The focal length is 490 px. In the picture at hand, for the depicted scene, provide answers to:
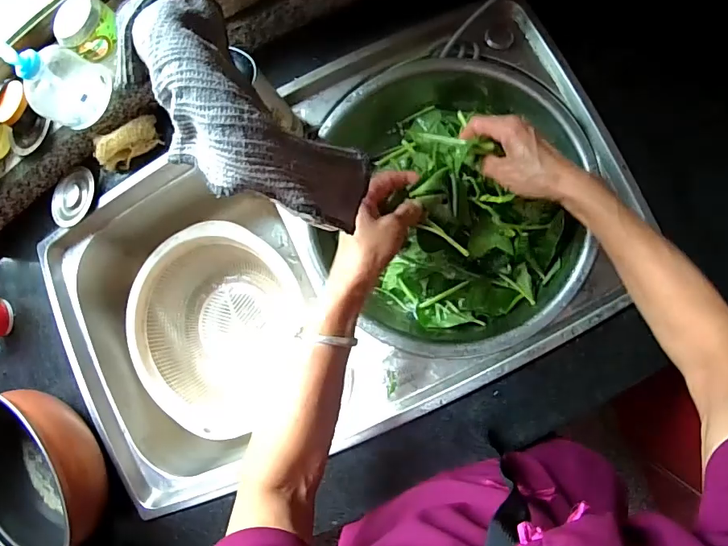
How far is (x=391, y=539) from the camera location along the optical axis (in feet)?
1.080

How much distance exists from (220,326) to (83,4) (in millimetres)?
519

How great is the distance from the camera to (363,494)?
1.726 feet

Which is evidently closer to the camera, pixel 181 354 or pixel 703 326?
pixel 703 326

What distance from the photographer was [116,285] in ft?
2.310

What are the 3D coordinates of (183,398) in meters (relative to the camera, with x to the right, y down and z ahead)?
(-0.279, 0.192, 0.702)

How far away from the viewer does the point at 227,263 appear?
2.491 feet

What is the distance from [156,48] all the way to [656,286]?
0.373m

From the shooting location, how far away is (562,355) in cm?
50.7

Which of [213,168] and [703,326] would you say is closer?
[213,168]

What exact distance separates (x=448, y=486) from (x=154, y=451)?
40.8cm

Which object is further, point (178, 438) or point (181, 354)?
point (181, 354)

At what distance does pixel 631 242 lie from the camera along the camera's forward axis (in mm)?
352

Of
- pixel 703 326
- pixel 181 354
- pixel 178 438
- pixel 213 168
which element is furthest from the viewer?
pixel 181 354

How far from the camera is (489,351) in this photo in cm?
52.3

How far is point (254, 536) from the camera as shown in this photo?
0.308 meters

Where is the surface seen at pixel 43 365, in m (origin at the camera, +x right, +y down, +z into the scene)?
(-0.484, 0.142, 0.613)

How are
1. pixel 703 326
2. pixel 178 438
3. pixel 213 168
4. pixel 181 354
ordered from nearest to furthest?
1. pixel 213 168
2. pixel 703 326
3. pixel 178 438
4. pixel 181 354

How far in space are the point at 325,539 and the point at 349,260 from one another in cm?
40.2

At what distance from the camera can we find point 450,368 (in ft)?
1.743

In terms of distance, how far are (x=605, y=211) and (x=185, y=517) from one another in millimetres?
613

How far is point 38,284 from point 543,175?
26.66 inches

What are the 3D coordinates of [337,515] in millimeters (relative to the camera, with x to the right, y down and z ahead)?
(-39, 284, 530)
